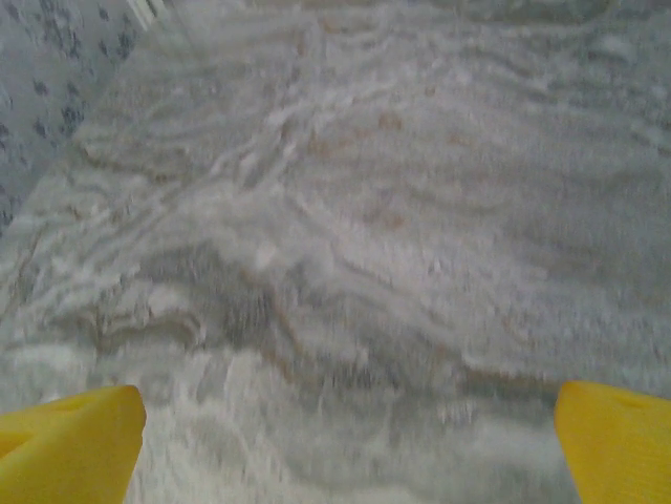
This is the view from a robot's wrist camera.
pixel 641,62 distance from lens ... 22.9 centimetres
point-to-point distance pixel 641,62–pixel 612,316 ... 16.3 centimetres
pixel 320,288 → pixel 304,408 length ... 5.3 centimetres
front-most of pixel 304,408, pixel 320,288 ... Pixel 304,408
pixel 206,142 depth estimate ... 26.6 centimetres
